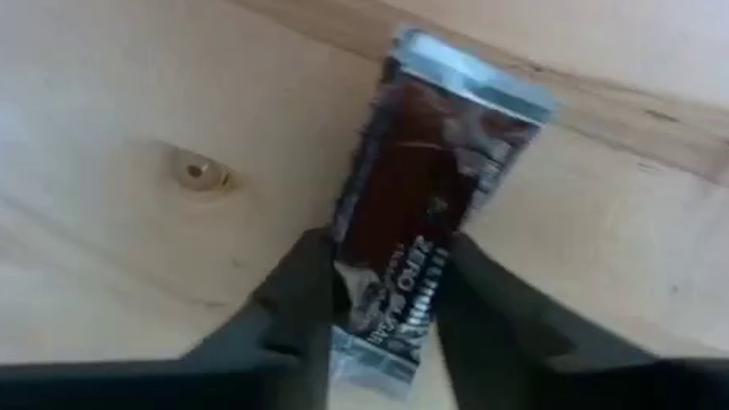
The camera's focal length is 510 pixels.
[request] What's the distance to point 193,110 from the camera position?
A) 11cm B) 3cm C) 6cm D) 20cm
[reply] A) 11cm
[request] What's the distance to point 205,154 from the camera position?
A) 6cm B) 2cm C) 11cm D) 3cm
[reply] C) 11cm
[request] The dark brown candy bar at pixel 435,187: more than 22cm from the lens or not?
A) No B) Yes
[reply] A) No
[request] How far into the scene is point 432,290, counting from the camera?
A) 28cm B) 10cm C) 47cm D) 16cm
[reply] B) 10cm
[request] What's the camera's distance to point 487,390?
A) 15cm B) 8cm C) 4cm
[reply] B) 8cm
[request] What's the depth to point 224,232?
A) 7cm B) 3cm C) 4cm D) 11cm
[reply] D) 11cm
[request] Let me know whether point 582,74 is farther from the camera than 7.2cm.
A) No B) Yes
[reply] B) Yes
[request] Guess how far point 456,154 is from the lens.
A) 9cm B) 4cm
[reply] A) 9cm
